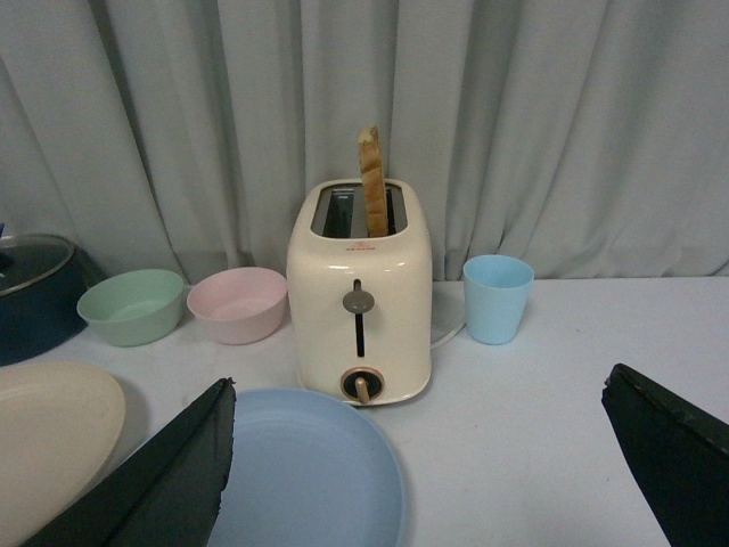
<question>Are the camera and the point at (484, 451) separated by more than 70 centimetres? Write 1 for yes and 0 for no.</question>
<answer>0</answer>
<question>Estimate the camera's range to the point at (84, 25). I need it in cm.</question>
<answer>I'd say 44.7 centimetres.</answer>
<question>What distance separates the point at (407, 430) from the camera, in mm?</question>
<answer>Somewhere near 418 millimetres.</answer>
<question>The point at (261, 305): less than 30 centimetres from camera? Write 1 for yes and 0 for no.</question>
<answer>0</answer>
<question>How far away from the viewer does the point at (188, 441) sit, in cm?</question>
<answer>I'd estimate 8.1 centimetres.</answer>
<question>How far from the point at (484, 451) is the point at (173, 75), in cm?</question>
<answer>47.6 centimetres</answer>
